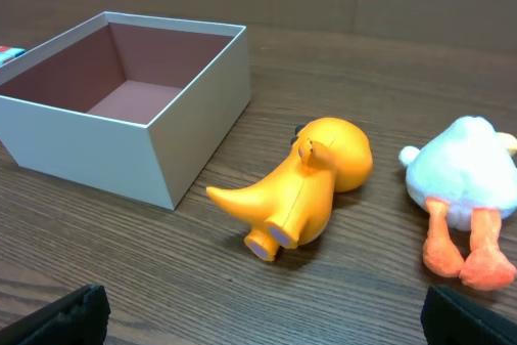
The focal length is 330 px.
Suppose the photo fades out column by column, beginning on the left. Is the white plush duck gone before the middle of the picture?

no

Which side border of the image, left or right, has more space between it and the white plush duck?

left

